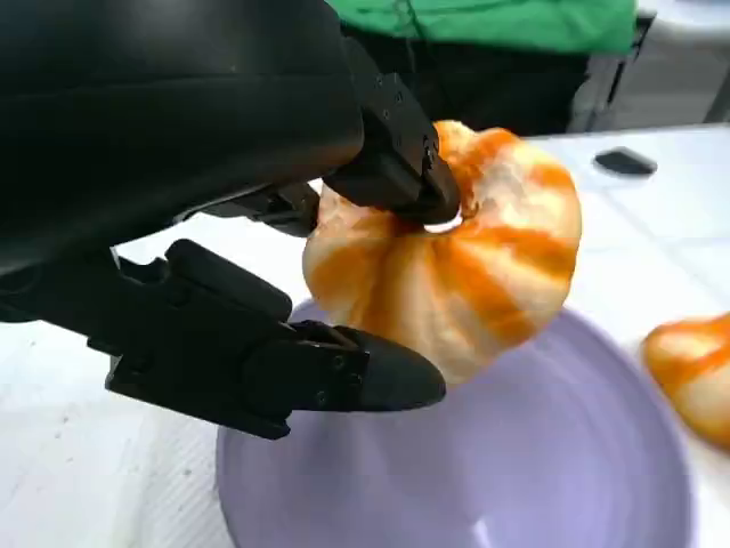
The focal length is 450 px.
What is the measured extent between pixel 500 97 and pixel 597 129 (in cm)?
18.4

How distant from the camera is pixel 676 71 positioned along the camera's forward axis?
0.709m

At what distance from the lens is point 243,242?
0.349 meters

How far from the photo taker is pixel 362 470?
8.00 inches

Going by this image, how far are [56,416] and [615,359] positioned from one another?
28.7 centimetres

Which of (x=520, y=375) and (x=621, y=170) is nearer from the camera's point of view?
(x=520, y=375)

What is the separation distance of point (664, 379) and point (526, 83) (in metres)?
0.572

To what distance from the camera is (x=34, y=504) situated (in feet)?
0.637

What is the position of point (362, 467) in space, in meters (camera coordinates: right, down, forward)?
(-0.004, 0.088, 0.205)

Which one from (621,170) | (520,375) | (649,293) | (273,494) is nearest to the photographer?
(273,494)

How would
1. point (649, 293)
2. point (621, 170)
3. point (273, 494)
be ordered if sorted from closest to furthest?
1. point (273, 494)
2. point (649, 293)
3. point (621, 170)

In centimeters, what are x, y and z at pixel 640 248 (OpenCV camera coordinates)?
(20.7, -2.1, 34.3)

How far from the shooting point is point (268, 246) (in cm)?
34.6

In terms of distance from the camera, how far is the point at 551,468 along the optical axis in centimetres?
20.2

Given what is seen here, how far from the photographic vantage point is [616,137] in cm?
51.0

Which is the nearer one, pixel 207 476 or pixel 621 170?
pixel 207 476

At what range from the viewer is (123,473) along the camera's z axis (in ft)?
0.674

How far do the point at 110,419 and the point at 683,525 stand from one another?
25.6cm

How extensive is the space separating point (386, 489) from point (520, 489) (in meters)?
0.059

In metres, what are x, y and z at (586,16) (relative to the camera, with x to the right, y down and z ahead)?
(0.304, -0.367, 0.625)

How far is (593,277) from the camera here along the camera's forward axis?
315mm

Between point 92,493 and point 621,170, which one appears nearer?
point 92,493

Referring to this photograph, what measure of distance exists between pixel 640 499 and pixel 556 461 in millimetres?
35
